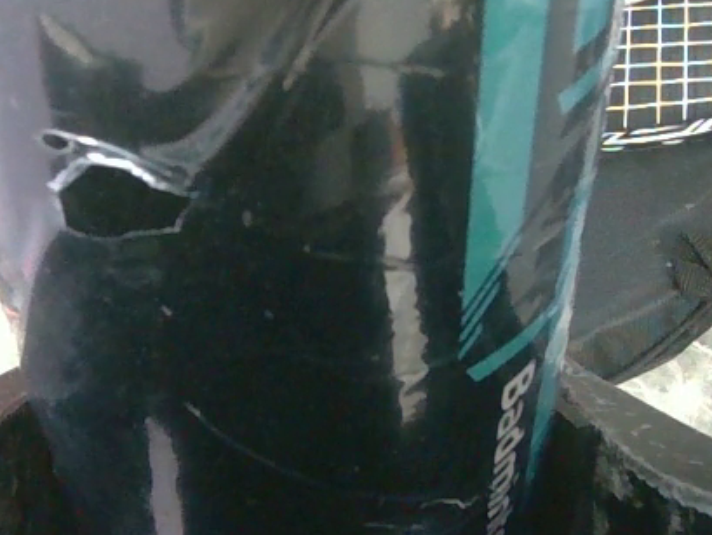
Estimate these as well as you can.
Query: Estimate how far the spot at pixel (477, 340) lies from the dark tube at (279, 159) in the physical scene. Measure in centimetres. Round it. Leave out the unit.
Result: 3
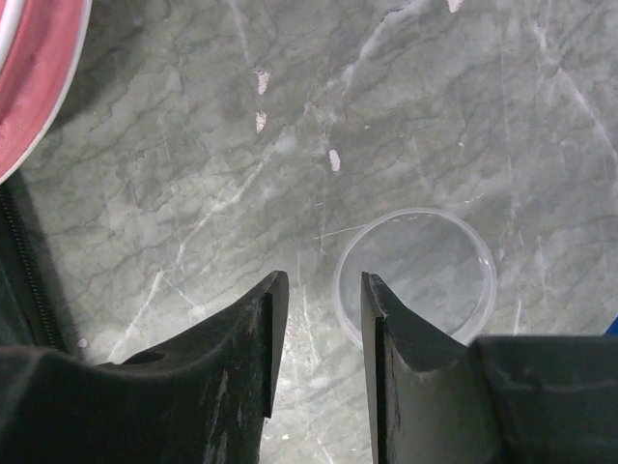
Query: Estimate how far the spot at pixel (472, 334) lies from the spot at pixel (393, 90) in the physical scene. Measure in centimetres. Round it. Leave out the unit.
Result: 11
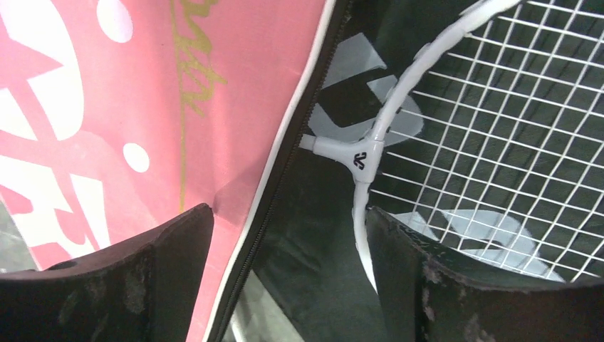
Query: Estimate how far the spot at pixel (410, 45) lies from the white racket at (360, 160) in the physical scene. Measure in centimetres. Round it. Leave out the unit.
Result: 5
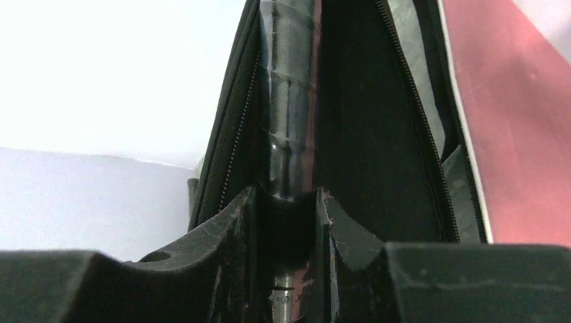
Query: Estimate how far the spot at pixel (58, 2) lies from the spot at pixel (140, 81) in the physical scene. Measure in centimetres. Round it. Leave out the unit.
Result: 17
